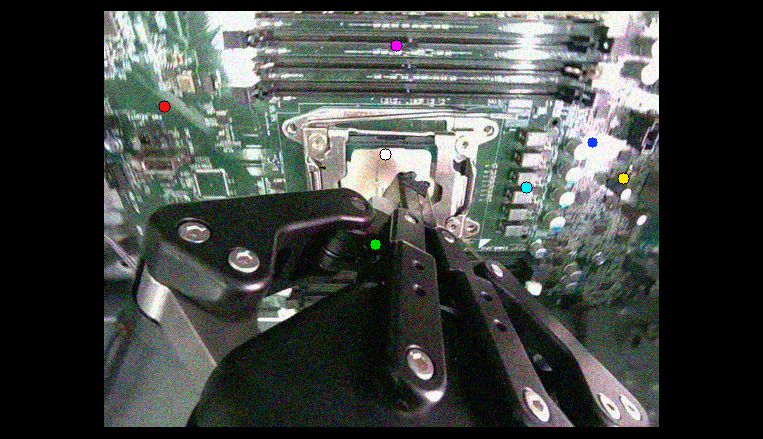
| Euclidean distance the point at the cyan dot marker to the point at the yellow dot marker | 5.3 centimetres |
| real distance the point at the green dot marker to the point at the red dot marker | 12.2 centimetres |
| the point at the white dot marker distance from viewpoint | 16.1 centimetres |
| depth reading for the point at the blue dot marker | 16.9 centimetres |
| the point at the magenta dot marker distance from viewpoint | 14.3 centimetres |
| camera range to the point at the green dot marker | 11.4 centimetres |
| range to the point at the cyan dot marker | 17.7 centimetres |
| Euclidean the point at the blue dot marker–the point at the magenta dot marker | 10.8 centimetres |
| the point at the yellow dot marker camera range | 17.9 centimetres |
